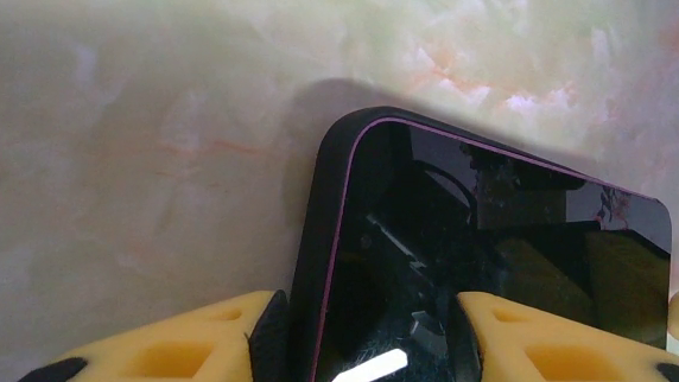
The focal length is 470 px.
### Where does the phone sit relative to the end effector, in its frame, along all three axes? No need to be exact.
0.01 meters to the right, 0.00 meters up and 0.02 meters forward

